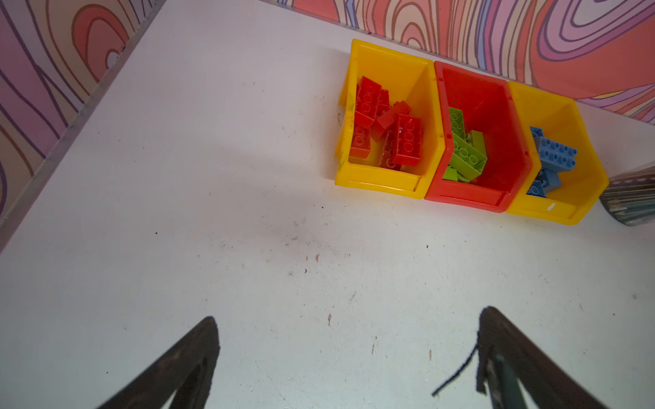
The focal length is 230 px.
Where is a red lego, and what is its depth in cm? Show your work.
Pixel: (408, 137)
Endpoints: (405, 165), (410, 115)
Size in pixels = sqrt((410 - 405)^2 + (165 - 115)^2) = 50 px
True size: about 7.1 cm
Distance = focal length * true size / size in pixels = 230 * 7.1 / 50 = 32.7 cm
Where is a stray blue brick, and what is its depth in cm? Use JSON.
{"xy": [547, 176], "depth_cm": 35.1}
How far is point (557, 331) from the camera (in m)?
0.302
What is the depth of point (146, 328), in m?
0.222
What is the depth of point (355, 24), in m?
0.466
